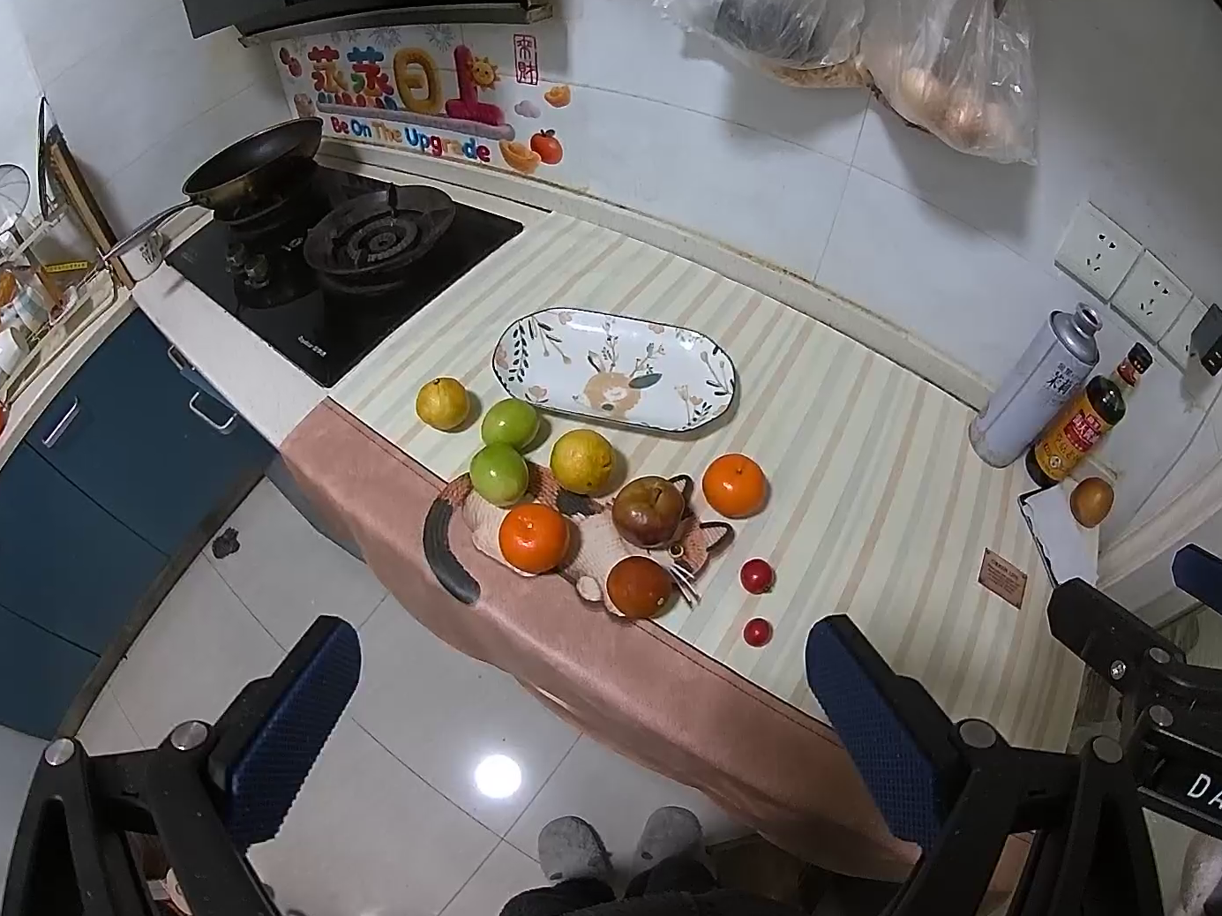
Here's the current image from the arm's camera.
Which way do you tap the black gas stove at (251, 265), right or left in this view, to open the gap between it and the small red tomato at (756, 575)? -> left
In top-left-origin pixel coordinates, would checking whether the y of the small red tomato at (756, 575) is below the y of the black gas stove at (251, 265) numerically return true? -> no
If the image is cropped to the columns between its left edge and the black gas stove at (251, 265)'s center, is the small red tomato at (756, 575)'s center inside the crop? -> no
